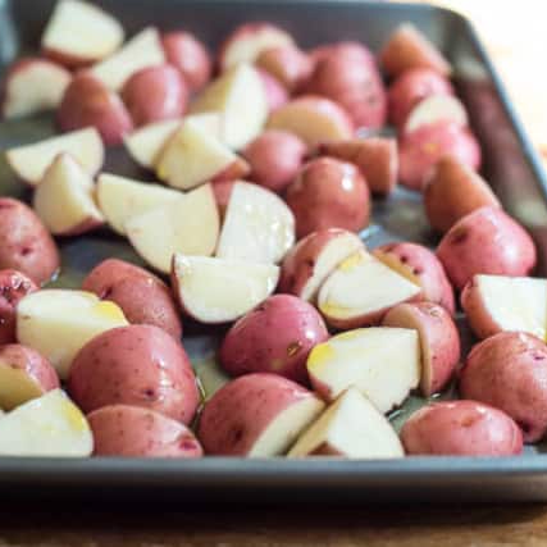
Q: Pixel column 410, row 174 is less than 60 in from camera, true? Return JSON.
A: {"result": true}
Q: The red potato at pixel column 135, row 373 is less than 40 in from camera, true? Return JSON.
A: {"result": true}
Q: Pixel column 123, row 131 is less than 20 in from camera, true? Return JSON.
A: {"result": false}
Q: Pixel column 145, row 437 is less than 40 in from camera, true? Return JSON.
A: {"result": true}
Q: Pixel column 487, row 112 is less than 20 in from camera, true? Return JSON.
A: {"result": false}
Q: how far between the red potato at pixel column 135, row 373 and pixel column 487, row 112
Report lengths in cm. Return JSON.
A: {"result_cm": 28.3}
